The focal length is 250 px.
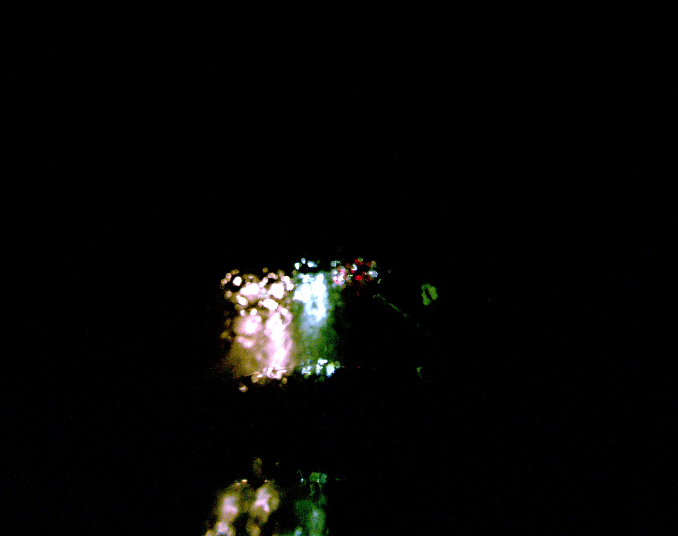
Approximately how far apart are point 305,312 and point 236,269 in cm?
2997

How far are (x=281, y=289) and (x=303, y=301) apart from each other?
1126 millimetres

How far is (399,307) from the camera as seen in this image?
30.7 ft

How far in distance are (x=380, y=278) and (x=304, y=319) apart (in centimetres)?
2185

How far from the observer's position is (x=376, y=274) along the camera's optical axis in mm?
33212

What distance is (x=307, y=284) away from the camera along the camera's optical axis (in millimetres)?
28296

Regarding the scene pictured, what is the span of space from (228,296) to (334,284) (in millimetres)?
11136

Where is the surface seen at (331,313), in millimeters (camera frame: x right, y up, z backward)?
(-408, -1593, -8682)

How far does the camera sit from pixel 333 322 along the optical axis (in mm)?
7241

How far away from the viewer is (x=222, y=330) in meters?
6.31

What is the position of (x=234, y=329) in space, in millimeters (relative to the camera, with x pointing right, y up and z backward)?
(-2821, -1594, -6541)

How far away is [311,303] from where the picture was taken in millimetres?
10819

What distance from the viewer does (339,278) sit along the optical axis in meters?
24.6

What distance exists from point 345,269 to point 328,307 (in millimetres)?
14709

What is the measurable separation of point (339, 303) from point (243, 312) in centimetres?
388

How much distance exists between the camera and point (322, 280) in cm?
2846

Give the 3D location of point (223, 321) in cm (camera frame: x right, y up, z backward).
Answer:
(-350, -158, -738)

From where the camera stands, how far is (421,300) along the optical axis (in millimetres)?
8284
